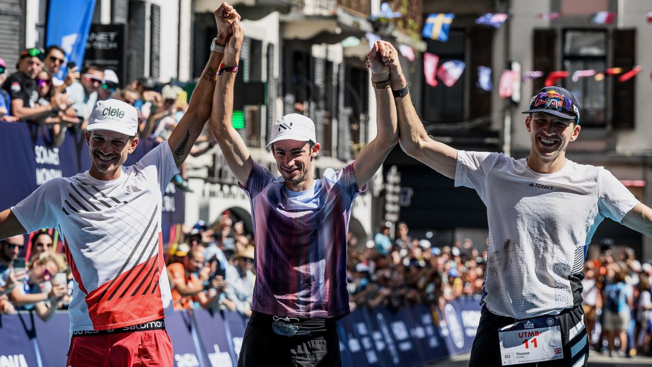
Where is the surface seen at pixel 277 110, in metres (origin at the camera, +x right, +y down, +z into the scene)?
(-1.01, -1.53, 26.02)

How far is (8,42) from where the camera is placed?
607 inches

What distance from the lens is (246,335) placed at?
265 inches

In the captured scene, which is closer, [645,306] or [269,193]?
[269,193]

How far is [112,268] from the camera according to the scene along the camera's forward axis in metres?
6.40

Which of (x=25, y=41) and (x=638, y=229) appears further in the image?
(x=25, y=41)

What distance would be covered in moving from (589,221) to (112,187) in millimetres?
2574

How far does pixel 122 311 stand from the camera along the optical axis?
6.40 metres

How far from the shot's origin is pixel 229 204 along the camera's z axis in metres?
22.8

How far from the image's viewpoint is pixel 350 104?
3206 centimetres

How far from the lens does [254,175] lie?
695cm

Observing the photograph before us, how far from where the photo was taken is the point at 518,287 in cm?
659

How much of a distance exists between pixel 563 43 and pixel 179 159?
30.5 metres

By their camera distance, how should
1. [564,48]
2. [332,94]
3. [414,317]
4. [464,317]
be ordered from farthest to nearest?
[564,48], [332,94], [464,317], [414,317]

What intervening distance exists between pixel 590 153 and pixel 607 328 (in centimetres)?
1121

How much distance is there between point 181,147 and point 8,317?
3.85m

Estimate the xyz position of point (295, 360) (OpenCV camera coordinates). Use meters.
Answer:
(-0.16, 0.94, 6.59)

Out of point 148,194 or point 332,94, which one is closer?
point 148,194

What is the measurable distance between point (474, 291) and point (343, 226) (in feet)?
67.3

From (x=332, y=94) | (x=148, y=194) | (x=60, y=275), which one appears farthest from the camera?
(x=332, y=94)

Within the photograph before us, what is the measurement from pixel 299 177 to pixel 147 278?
0.98 metres

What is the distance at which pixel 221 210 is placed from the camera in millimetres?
22594

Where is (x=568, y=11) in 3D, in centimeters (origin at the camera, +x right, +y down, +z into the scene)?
(713, -507, 3647)
